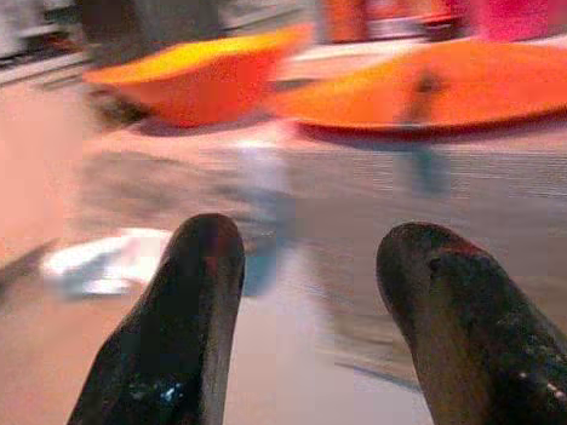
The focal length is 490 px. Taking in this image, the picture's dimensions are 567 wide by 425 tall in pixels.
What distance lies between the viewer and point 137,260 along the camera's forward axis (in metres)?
0.425

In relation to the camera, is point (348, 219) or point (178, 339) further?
point (348, 219)

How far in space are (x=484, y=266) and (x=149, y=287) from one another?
5.0 centimetres

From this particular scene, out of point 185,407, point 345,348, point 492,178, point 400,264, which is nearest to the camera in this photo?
point 185,407

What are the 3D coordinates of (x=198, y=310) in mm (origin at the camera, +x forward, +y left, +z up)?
(66, 12, -13)

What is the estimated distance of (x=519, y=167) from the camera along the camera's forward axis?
22.2 centimetres

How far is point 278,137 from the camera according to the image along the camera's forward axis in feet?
1.077

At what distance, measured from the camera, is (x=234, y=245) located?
3.66 inches

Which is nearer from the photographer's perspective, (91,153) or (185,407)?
(185,407)

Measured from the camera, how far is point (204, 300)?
0.068m

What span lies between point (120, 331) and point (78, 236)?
1.407 ft

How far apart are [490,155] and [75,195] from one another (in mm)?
355

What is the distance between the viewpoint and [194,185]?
35.8 centimetres

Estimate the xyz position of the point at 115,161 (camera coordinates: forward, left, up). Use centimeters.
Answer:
(39.9, 13.7, 4.2)

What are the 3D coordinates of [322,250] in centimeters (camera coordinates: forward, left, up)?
(31.2, -2.5, -2.4)

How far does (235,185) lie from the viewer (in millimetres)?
336

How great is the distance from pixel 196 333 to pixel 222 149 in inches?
11.05

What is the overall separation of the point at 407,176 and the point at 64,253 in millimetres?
343

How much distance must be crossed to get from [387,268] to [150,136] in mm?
356

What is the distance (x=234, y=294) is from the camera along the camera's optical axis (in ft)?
0.281

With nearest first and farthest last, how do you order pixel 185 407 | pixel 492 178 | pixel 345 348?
pixel 185 407, pixel 492 178, pixel 345 348

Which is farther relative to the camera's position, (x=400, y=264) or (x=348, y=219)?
(x=348, y=219)

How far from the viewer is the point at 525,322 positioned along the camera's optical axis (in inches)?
2.52
